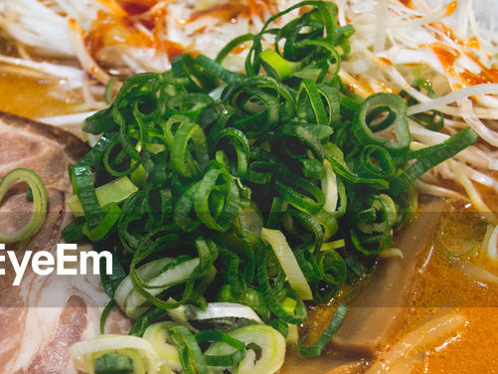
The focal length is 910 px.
Can I get the width of the chopped green onion at pixel x=247, y=192, in centimetres? Just the number.
Answer: 8.9
Estimate the distance between the camera and the chopped green onion at pixel x=247, y=192. Use centimetres. Just the number.
Answer: 18.6
